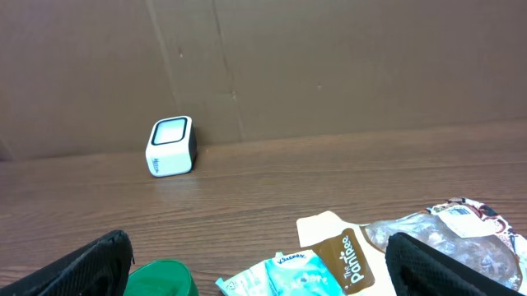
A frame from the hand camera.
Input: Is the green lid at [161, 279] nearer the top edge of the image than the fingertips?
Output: No.
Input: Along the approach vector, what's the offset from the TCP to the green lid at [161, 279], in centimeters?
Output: 7.8 centimeters along the approach axis.
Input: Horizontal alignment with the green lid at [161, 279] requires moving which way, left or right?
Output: Pretty sure it's left.
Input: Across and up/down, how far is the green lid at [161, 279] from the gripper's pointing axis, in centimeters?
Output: Go 8.1 centimeters left and 11.5 centimeters down.
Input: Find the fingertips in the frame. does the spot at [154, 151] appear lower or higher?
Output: The spot at [154, 151] is higher in the frame.
